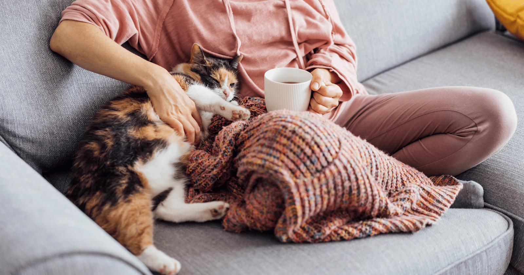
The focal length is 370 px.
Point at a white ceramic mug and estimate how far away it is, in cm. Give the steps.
Location: (287, 89)
Endpoints: (264, 88), (310, 90)
Size in pixels = √((310 − 264)² + (90 − 88)²) = 46 px
True size ≈ 8.3 cm
Depth = focal length × true size / size in pixels = 370 × 8.3 / 46 = 66.8 cm
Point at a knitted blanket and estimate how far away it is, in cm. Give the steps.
Location: (310, 179)
Endpoints: (191, 156), (448, 206)
Size in pixels = √((448 − 191)² + (206 − 156)²) = 262 px
True size ≈ 40.1 cm
Depth = focal length × true size / size in pixels = 370 × 40.1 / 262 = 56.6 cm
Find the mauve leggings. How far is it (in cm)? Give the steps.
Location: (434, 126)
Endpoints: (335, 121), (515, 128)
Size in pixels = √((515 − 335)² + (128 − 121)²) = 180 px
True size ≈ 38.2 cm
Depth = focal length × true size / size in pixels = 370 × 38.2 / 180 = 78.5 cm
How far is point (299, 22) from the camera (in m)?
0.858
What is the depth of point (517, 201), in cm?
73.0
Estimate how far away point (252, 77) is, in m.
0.849
